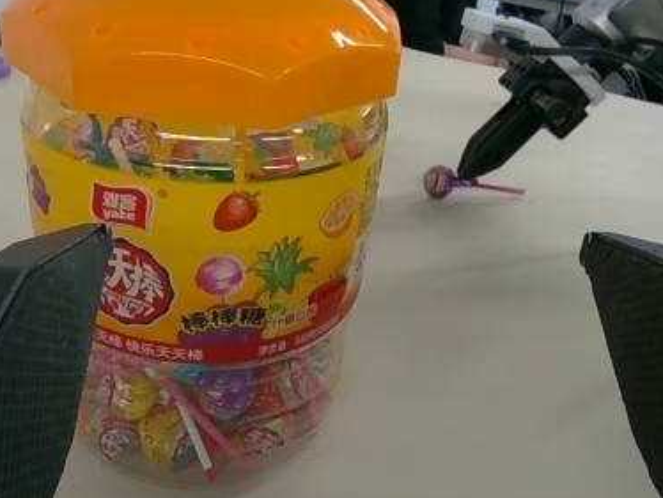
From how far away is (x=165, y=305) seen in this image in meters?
0.225

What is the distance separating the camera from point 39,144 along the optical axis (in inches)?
8.54

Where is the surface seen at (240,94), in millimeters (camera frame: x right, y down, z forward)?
(-25, -43, 191)

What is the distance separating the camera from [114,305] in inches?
9.07

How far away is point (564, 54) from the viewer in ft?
1.469

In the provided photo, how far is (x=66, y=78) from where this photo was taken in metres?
0.196

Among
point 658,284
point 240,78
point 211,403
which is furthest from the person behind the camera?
point 211,403

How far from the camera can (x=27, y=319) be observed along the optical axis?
2.76 inches

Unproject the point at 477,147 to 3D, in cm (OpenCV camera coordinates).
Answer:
(10.5, -7.3, 50.6)

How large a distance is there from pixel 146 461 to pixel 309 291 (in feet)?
0.345

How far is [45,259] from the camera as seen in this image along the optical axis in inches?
3.08

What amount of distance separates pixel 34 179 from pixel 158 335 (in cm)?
6.7

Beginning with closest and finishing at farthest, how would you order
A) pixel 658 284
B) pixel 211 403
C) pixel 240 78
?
pixel 658 284, pixel 240 78, pixel 211 403

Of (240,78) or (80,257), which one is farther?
(240,78)

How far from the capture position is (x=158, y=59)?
0.618 ft

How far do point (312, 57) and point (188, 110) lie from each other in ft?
0.124

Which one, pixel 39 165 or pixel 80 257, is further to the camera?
pixel 39 165

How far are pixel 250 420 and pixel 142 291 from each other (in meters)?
0.074

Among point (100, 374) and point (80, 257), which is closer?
point (80, 257)

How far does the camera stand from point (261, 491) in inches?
11.74

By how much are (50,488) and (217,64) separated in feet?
0.438

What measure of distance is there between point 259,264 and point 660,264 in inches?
5.89

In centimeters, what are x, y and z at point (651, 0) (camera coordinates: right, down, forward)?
(20.6, -16.0, 44.8)
